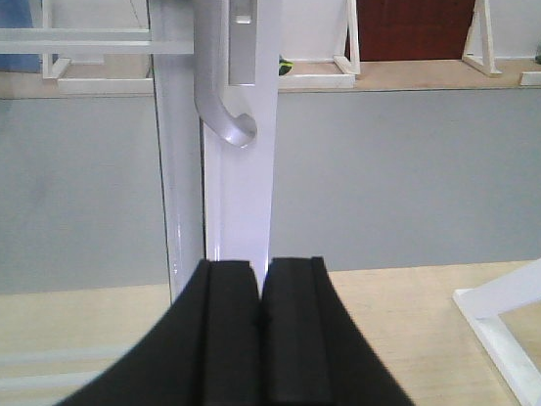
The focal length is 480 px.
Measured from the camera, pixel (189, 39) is 455 millimeters away.
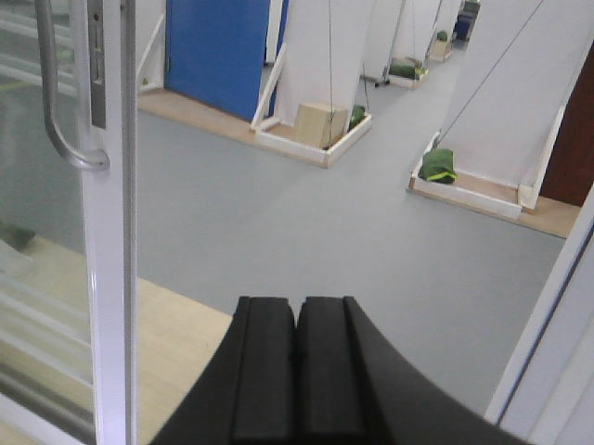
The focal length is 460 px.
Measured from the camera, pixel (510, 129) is 2958 millimeters away.
